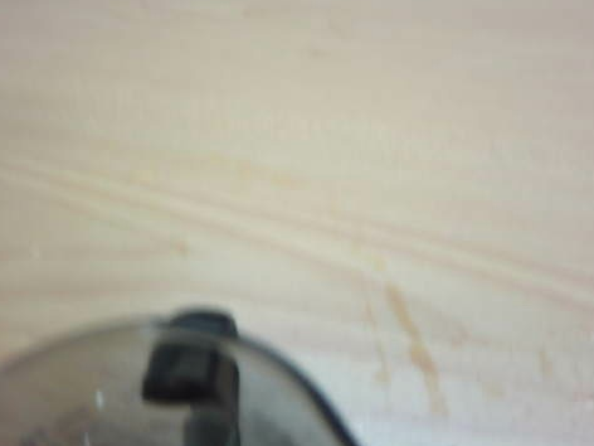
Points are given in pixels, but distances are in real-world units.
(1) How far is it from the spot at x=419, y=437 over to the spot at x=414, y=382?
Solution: 0.015 m
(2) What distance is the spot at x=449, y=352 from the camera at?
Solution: 0.148 m
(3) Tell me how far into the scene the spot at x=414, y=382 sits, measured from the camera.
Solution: 0.142 m
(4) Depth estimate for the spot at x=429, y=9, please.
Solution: 0.306 m
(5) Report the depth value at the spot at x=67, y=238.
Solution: 0.187 m
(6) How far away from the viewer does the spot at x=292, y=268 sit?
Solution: 0.172 m
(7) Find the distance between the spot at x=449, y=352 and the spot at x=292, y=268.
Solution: 0.051 m
